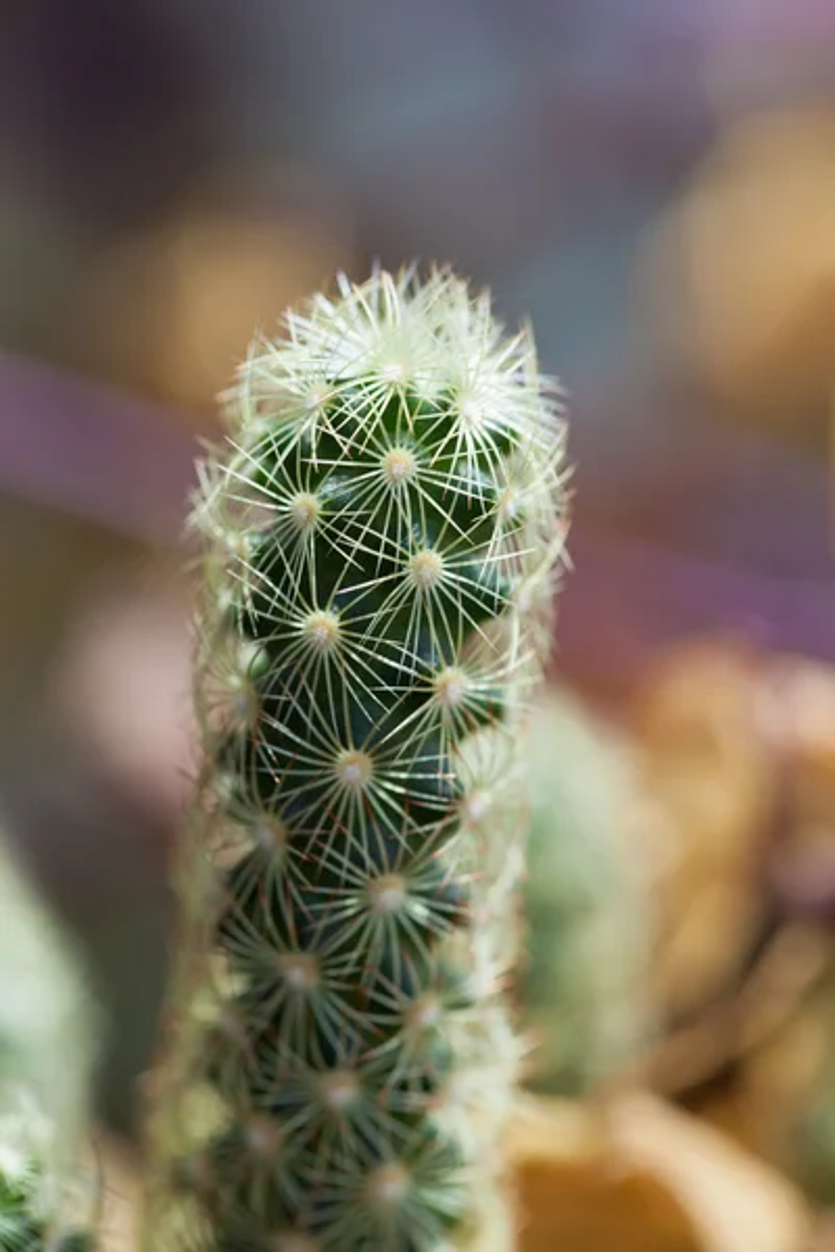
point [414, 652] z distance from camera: 0.112 meters
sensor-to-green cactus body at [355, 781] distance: 0.113 meters
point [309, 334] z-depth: 0.116 meters
